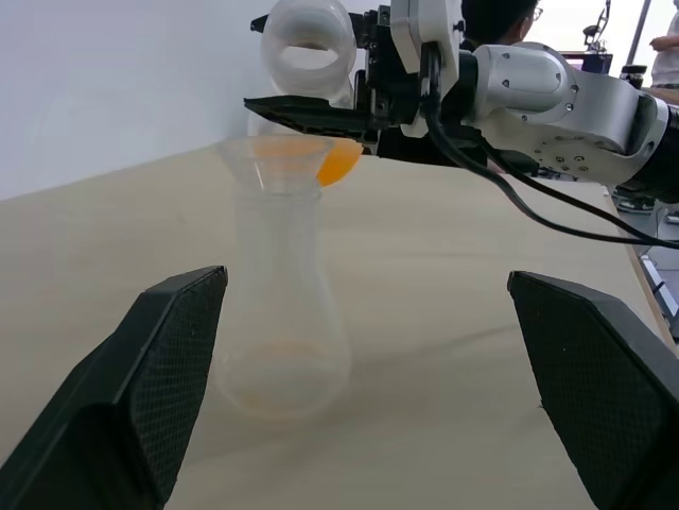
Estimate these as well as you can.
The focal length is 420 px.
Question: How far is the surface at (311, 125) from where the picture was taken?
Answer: 9.4 inches.

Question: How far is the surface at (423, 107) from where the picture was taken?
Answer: 8.2 inches.

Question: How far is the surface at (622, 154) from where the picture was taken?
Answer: 10.2 inches.

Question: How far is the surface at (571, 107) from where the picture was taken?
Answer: 9.8 inches.

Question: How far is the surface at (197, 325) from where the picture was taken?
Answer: 3.2 inches.

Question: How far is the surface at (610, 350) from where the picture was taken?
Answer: 2.6 inches.

